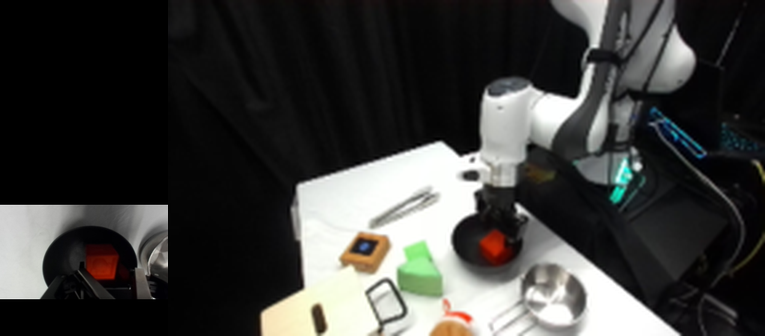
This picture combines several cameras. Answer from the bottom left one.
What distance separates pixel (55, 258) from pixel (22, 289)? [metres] ~0.160 m
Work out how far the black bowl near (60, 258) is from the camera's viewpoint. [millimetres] ~206 mm
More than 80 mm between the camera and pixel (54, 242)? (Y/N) Y
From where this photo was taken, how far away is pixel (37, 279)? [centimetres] ~24.3 cm
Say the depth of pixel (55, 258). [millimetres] ~187 mm
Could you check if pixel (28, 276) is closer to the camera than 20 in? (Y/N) Y
